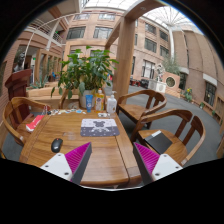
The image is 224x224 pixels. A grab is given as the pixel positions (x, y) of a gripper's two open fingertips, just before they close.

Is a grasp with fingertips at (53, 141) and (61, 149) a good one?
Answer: Yes

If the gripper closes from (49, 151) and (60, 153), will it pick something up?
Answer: No

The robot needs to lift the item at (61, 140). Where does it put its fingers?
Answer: [[49, 146], [63, 146]]

